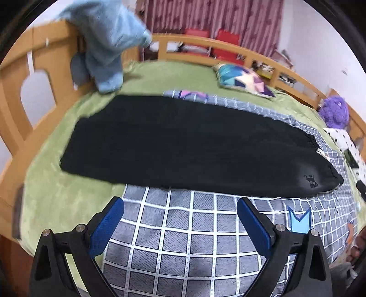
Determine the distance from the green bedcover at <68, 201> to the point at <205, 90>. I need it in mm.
The distance is about 662 mm.
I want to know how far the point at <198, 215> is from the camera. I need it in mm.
Looks like 228 mm.
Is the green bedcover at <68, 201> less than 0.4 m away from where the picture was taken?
yes
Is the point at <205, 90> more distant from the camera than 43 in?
no
